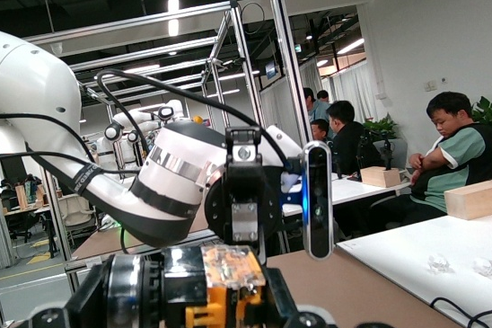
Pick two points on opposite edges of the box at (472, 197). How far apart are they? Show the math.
Physical size ≈ 11.5 cm
Endpoints: (470, 185), (477, 217)
Size in pixels = √((477 − 470)² + (217 − 185)²) = 33 px
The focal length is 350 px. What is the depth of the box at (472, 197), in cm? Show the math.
Distance = focal length × physical size ÷ size in pixels = 350 × 11.5 ÷ 33 = 122.0 cm
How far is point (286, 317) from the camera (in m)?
0.116
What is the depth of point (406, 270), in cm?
95.1
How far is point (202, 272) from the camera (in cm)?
13.4
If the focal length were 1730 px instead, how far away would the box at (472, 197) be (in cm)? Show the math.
Distance = focal length × physical size ÷ size in pixels = 1730 × 11.5 ÷ 33 = 602.9 cm
